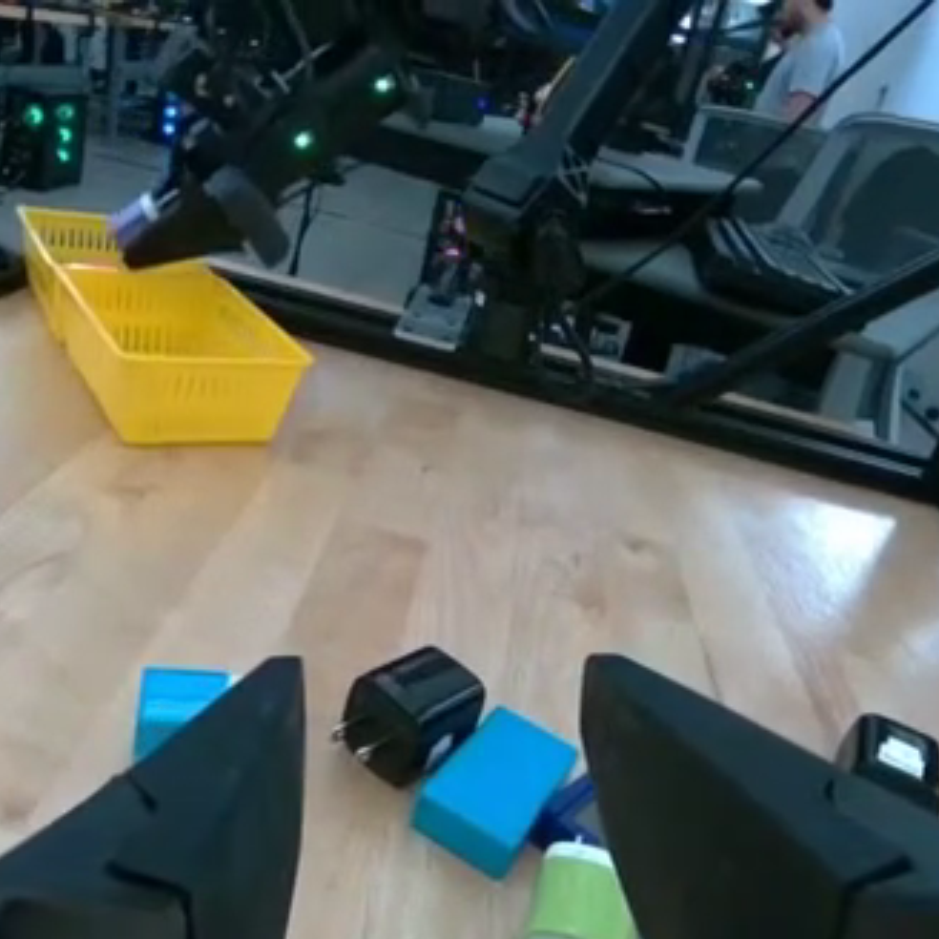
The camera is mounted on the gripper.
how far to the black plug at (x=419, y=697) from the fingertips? Around 209 mm, I'd say.
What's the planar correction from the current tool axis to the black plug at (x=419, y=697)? It's 11 mm to the right and 106 mm down.
